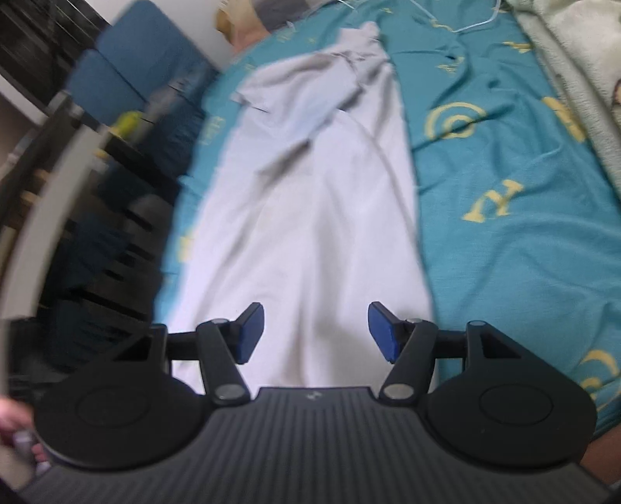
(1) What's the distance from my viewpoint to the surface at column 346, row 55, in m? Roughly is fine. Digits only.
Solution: 0.38
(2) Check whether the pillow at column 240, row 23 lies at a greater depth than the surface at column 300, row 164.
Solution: yep
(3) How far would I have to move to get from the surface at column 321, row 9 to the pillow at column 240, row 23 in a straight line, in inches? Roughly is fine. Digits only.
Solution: 13
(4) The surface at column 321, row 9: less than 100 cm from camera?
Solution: yep
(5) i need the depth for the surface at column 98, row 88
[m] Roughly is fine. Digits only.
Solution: 1.01
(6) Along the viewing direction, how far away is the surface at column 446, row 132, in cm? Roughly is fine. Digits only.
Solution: 26
